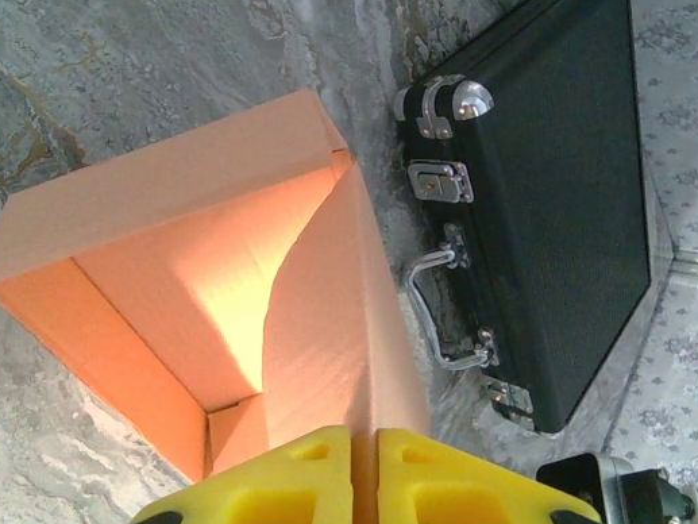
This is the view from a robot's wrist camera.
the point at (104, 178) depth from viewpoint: 15 cm.
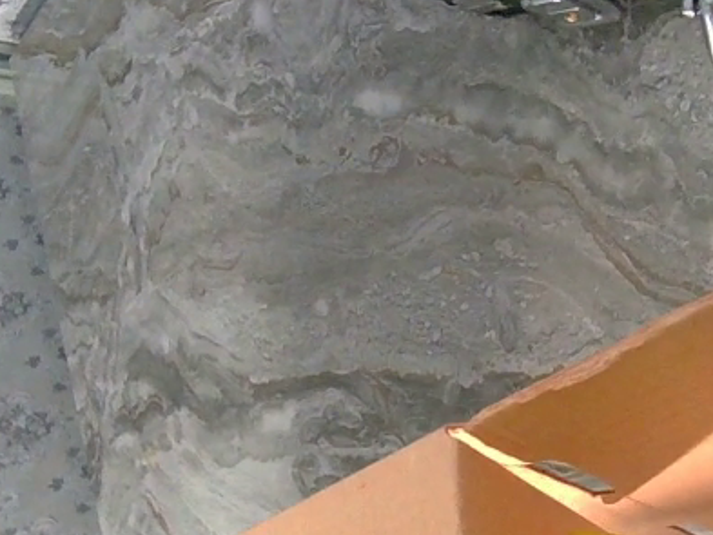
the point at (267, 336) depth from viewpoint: 43 cm.
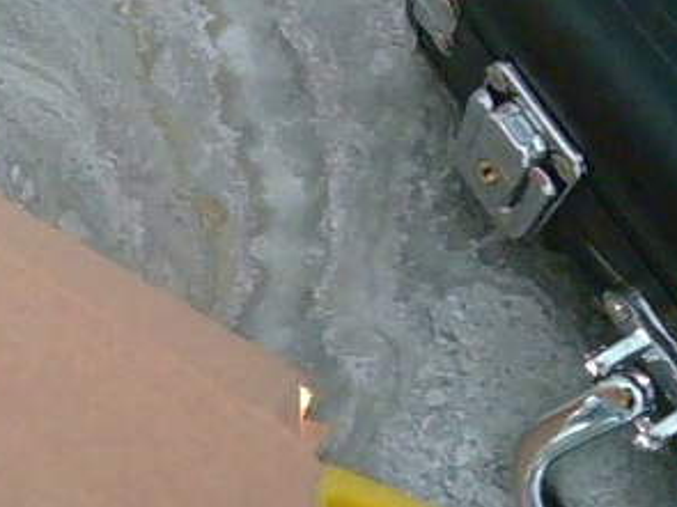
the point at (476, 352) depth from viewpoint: 20 cm.
